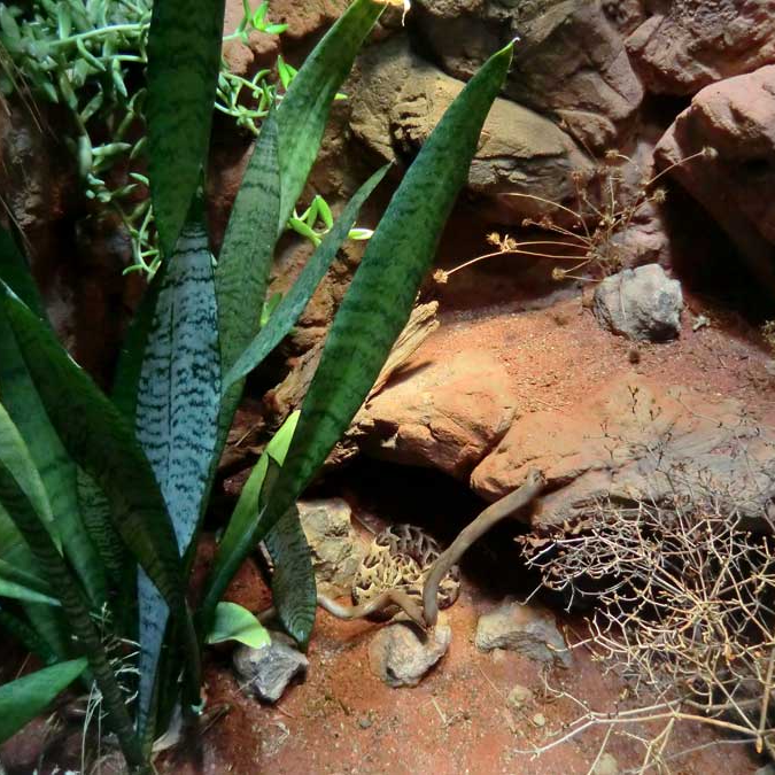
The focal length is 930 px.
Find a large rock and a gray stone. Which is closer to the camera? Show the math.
Large rock: pixel (503, 141), depth ≈ 107.1 cm
Gray stone: pixel (524, 633), depth ≈ 94.0 cm
Compare the depths: 94.0 < 107.1
Closer to the camera: gray stone
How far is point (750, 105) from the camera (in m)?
0.999
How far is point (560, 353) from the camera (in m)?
1.088
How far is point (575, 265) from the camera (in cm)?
117.1
